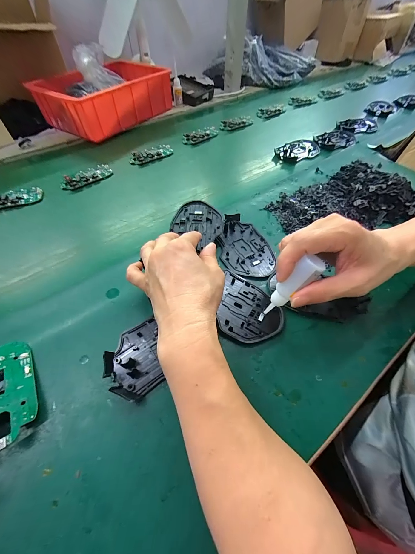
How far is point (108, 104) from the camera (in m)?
0.513
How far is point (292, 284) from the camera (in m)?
0.211
